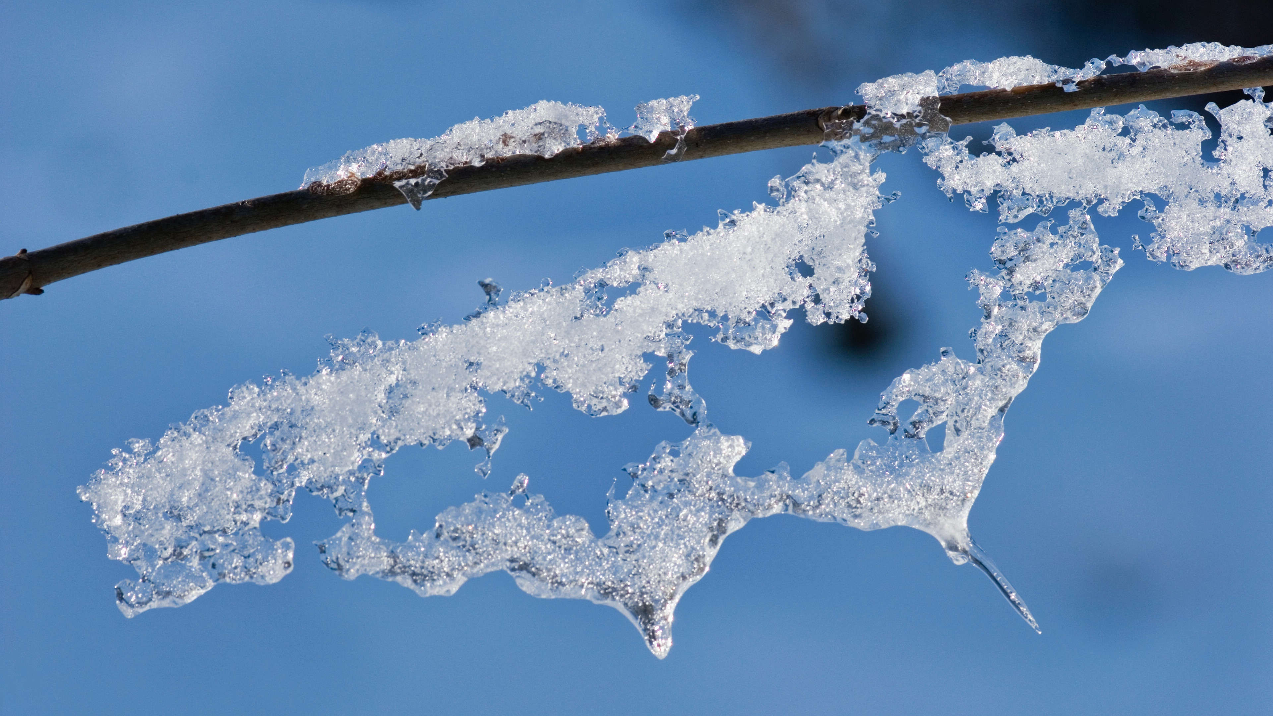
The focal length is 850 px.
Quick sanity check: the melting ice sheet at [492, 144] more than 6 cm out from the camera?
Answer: Yes.
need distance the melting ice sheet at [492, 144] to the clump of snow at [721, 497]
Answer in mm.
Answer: 54
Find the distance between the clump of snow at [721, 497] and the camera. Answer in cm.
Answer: 11.3
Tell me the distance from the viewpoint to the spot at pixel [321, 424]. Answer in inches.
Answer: 4.1
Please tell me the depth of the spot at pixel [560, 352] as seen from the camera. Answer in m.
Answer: 0.107
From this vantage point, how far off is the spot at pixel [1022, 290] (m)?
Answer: 0.121
